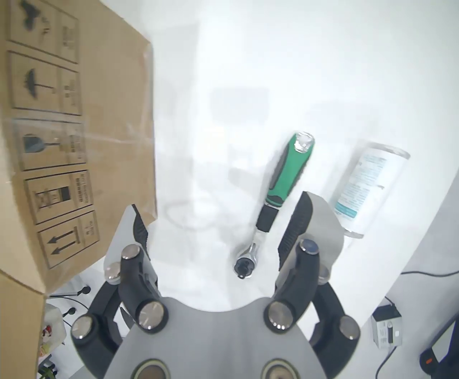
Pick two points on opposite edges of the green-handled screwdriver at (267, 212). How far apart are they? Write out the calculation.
Physical size: about 20.2 cm
Edge pixels: (237, 274), (306, 133)
Size in the image = sqrt((306 - 237)^2 + (274 - 133)^2) = 157 px
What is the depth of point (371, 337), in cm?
95.3
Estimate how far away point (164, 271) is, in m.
0.30
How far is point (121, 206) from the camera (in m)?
0.20
